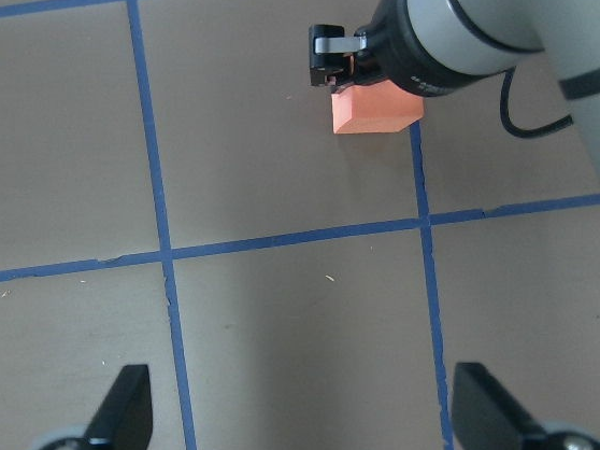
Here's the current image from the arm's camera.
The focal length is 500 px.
- Are my finger tips less than 20cm off from the orange block?
A) Yes B) No
- B)
